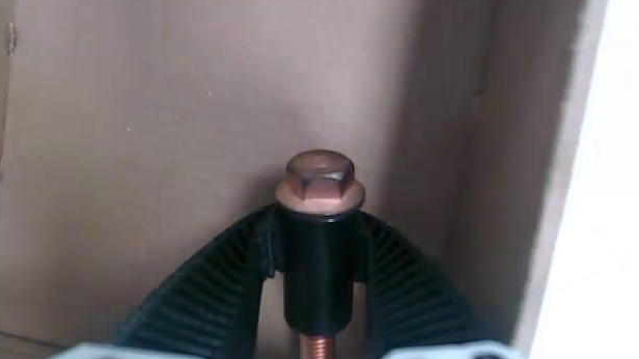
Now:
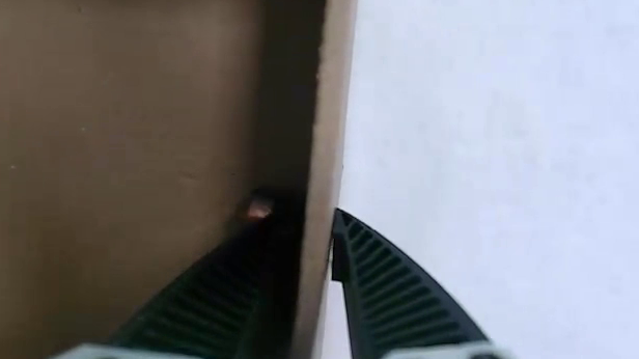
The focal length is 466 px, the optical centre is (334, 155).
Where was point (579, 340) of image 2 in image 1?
out of view
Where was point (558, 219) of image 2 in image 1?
out of view
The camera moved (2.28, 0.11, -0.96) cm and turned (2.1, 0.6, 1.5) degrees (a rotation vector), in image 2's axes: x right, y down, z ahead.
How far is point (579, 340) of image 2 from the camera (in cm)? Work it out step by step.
In image 1: out of view, so can't triangulate
Depth ≈ 14.1 cm
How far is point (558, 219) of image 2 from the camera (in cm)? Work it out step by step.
In image 1: out of view, so can't triangulate
Depth ≈ 14.0 cm
